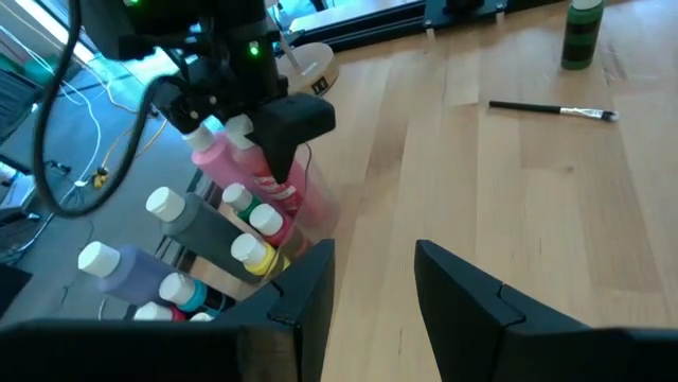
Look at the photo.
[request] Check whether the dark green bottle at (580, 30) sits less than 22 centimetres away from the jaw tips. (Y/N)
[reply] N.
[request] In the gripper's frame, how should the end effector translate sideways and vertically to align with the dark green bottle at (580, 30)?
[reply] Right: 25.9 centimetres, up: 9.9 centimetres.
